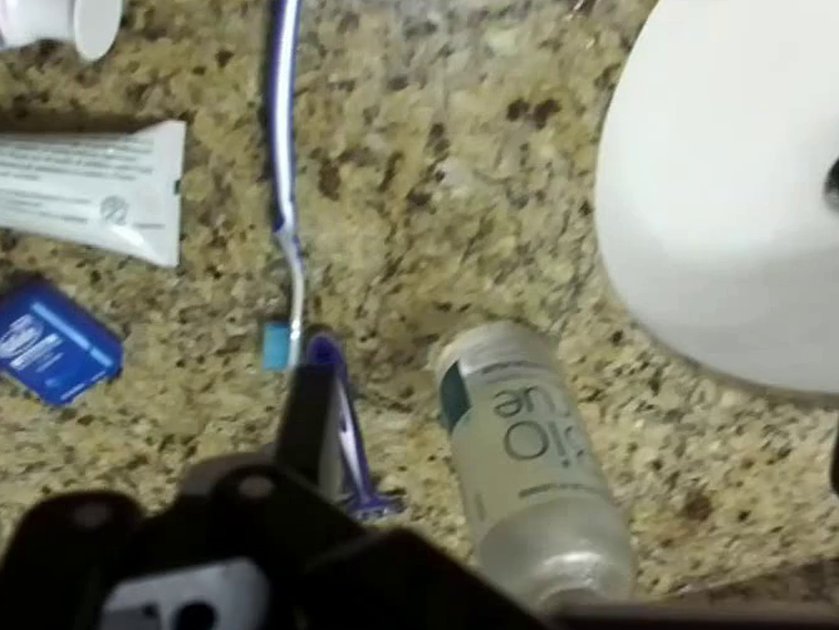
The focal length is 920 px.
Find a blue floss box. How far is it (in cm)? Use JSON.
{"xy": [44, 341], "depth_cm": 37.5}
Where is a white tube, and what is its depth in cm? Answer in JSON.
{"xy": [72, 187], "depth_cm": 32.2}
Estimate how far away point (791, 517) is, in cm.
53.1
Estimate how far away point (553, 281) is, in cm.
41.2
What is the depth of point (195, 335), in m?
0.404
